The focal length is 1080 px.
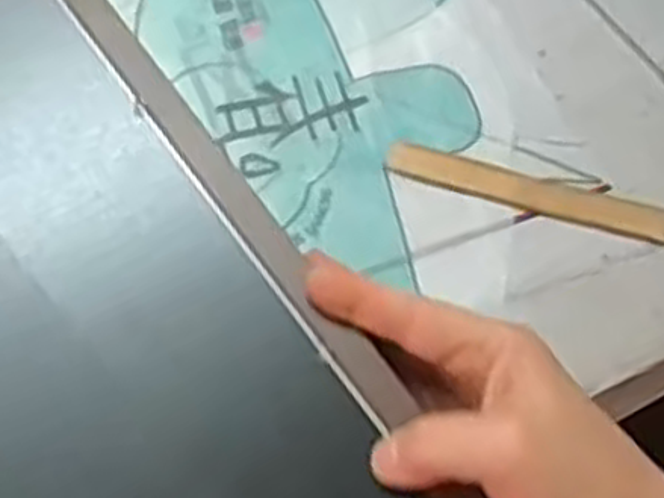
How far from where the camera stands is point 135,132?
42.1cm

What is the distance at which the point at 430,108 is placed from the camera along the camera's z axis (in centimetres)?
56.3

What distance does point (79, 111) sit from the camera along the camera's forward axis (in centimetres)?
42.4

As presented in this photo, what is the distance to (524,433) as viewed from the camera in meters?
0.34

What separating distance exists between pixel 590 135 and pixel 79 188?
268 millimetres

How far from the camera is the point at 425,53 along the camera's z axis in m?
0.58

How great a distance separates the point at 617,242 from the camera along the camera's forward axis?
1.711 ft

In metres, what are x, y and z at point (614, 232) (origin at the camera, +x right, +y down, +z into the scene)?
(0.142, -0.008, 0.525)

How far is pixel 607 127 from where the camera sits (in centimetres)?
55.1

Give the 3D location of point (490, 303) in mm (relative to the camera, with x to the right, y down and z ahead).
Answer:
(77, 26, 510)

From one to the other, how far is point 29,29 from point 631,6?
34.0 cm

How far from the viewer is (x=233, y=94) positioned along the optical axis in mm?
564

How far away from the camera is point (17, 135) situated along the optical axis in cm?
42.1

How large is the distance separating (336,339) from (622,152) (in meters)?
0.23

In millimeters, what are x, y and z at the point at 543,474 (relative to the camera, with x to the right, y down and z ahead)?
(68, 72, 341)
